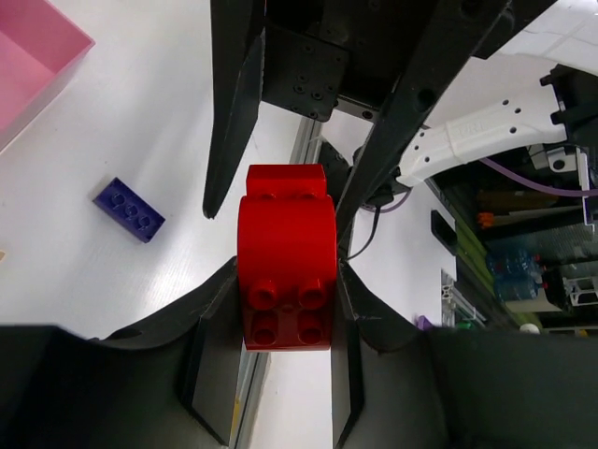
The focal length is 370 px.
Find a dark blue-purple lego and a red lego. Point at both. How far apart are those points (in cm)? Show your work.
Dark blue-purple lego: pixel (117, 200), depth ~ 35.5 cm
Red lego: pixel (287, 226), depth ~ 12.2 cm
Gap across the image ~ 17.5 cm
Depth gap = 35.5 - 12.2 = 23.3 cm
Distance = sqrt(gap across the image**2 + depth gap**2) = sqrt(17.5**2 + 23.3**2) = 29.1 cm
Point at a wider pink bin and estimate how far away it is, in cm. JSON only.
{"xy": [42, 46], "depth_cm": 31.9}
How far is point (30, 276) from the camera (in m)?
0.29
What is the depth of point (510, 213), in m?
4.72
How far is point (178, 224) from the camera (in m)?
0.41
